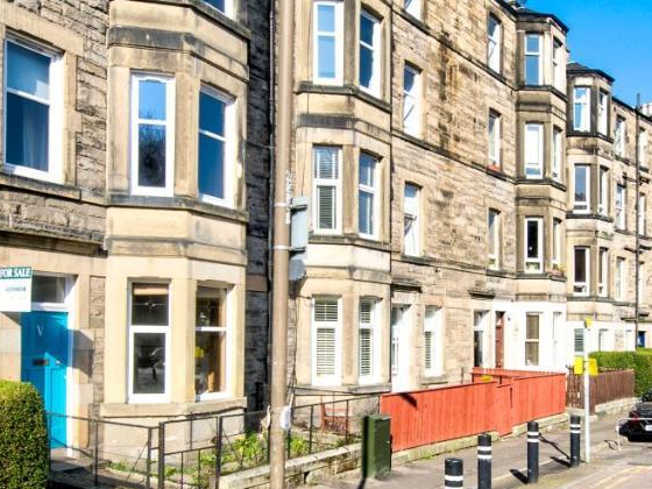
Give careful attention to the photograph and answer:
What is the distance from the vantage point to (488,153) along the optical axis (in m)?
25.2

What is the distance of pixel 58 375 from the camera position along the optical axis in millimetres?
11885

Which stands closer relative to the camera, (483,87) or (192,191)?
(192,191)

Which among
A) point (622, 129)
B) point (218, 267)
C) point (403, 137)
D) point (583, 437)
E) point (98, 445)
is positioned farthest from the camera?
point (622, 129)

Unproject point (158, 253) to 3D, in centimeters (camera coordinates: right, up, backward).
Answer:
(-275, -20, -1266)

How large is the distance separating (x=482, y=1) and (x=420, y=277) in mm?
10490

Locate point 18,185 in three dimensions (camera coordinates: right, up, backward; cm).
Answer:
(-442, 78, -1139)

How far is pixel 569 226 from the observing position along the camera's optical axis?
31.3 metres

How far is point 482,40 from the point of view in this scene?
25.2m

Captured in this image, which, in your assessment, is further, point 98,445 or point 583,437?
point 583,437

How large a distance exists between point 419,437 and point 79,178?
8.60 meters

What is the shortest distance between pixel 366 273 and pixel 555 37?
15.5 meters

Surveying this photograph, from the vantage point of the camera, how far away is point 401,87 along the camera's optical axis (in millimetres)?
21173

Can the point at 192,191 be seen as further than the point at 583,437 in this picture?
No

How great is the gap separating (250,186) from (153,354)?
4469mm

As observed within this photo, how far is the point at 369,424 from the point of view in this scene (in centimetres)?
1315

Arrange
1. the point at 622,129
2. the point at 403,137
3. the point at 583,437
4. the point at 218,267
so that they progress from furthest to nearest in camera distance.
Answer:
the point at 622,129, the point at 403,137, the point at 583,437, the point at 218,267

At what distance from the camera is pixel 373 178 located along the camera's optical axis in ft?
63.1

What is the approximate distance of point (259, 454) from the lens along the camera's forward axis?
1233 centimetres

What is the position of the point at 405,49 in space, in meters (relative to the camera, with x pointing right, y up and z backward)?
(2.39, 5.52, -21.48)

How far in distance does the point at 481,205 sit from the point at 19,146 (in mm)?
15832

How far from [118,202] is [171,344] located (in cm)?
250

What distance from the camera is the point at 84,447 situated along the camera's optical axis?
11792 millimetres
